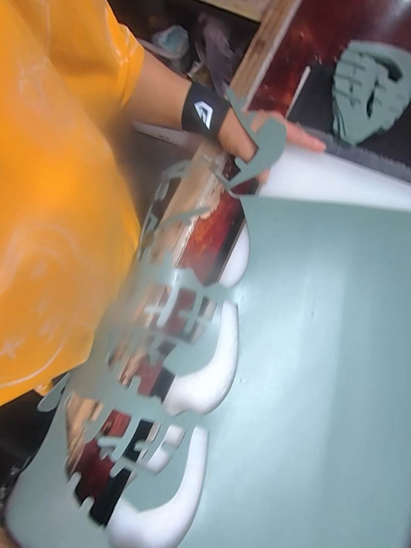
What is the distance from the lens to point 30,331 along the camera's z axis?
171mm

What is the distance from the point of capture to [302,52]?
0.393 meters

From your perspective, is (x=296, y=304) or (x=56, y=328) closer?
(x=56, y=328)

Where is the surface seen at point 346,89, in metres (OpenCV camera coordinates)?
(0.215, -0.279, 0.356)

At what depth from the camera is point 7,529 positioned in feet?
0.794

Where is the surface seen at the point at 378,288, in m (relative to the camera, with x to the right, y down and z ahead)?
(0.270, 0.023, 0.363)

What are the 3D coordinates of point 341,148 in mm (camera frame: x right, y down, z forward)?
(202, -184, 345)

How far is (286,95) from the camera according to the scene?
384 millimetres

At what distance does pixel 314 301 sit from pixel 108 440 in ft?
1.085

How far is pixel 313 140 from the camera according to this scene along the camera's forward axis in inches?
11.84

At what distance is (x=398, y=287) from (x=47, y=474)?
0.535m

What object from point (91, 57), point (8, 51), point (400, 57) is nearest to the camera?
point (8, 51)

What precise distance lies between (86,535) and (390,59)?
766 mm

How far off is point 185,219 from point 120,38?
20.4 cm

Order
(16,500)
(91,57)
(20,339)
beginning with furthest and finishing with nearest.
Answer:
(16,500) > (91,57) > (20,339)

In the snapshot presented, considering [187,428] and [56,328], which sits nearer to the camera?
[56,328]

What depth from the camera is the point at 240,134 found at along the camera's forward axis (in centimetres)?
29.3

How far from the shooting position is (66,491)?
278 millimetres

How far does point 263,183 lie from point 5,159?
25.4 cm

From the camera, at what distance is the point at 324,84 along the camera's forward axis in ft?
1.293

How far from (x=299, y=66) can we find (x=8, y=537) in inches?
28.43

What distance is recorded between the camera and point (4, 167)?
0.137 meters
